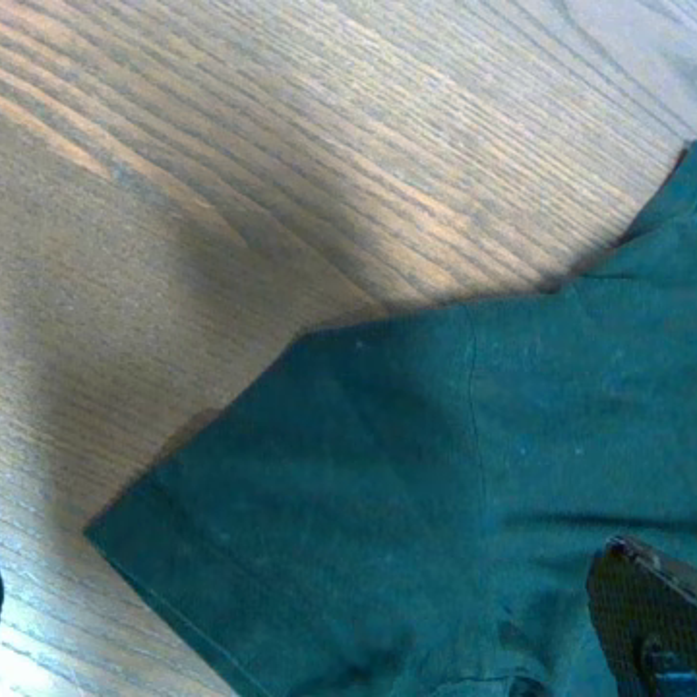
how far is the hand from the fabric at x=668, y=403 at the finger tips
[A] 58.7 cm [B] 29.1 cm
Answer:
B
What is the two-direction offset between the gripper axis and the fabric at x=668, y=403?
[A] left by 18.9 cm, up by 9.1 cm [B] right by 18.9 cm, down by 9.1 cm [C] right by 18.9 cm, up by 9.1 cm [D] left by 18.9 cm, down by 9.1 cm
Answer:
B
